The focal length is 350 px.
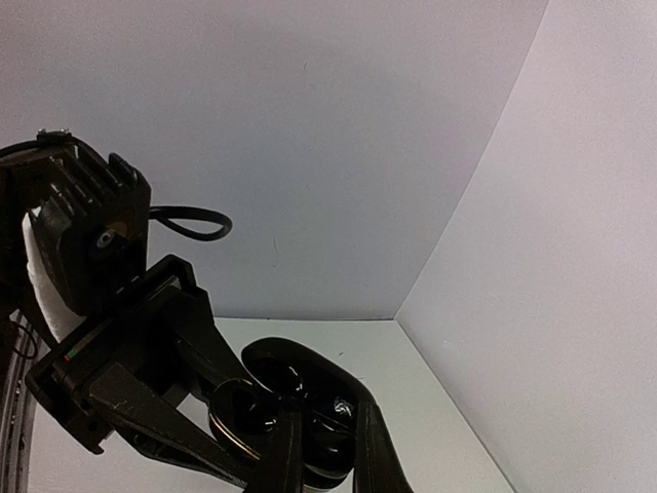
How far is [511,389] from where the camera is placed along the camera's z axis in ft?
1.756

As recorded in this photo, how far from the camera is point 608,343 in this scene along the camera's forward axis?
0.396 metres

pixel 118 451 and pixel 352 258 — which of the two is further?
pixel 352 258

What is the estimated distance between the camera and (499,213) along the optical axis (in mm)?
610

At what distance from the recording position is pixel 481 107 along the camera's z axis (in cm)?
59.2

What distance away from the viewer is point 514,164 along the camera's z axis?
585 millimetres

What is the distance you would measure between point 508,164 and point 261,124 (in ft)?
1.508

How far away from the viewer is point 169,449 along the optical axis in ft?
0.436

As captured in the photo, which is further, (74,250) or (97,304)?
(97,304)

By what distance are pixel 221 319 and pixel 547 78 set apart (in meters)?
0.756

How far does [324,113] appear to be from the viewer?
0.498 meters

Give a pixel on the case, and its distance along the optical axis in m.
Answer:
[231, 413], 0.111 m

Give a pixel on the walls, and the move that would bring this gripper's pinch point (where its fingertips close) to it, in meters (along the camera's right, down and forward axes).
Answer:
(395, 316), offset (0.183, 0.118, 0.745)

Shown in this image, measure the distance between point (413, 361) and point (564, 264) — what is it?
1.191 feet

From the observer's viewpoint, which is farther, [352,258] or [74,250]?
[352,258]

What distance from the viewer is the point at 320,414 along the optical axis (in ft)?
0.353

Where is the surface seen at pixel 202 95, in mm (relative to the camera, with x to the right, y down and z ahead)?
(-157, -201, 421)

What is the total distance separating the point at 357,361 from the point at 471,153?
18.30 inches

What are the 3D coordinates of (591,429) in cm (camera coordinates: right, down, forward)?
(42.3, 28.5, 38.7)
